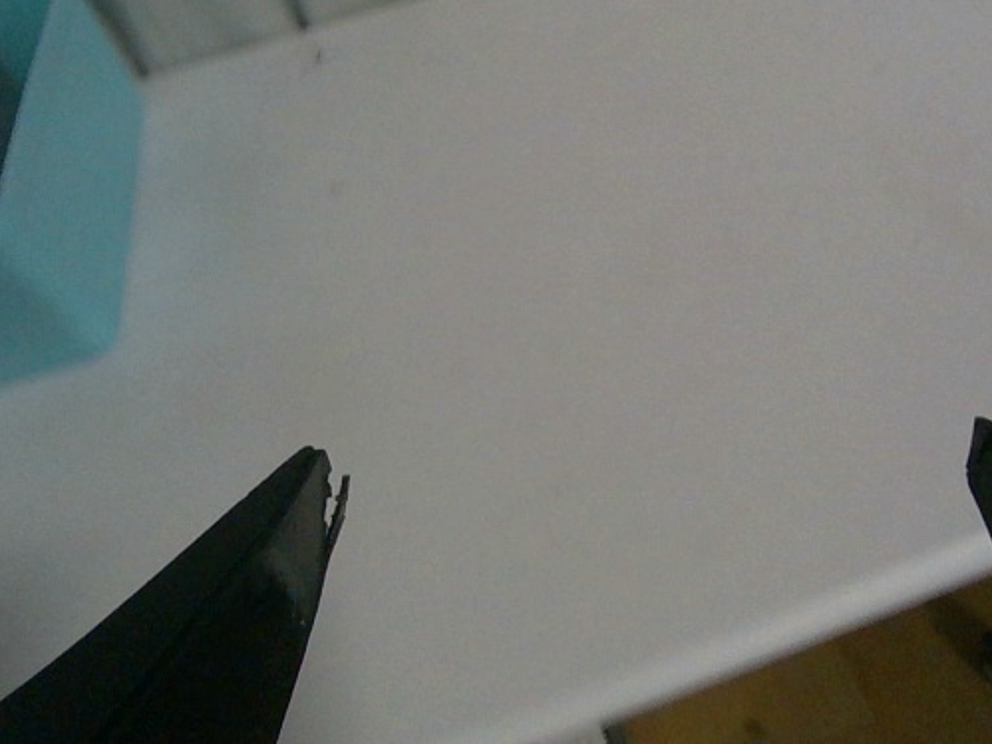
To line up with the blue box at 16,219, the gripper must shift left.
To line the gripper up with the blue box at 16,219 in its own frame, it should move 24.1 cm left and 7.9 cm down.
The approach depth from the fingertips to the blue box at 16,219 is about 22.9 cm.
